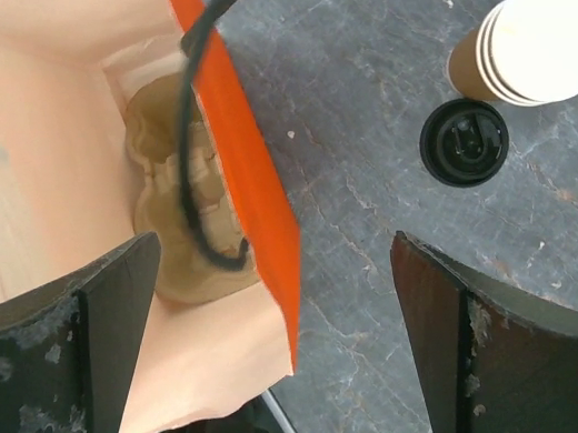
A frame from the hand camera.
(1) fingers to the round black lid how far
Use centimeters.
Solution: About 33.3 centimetres.
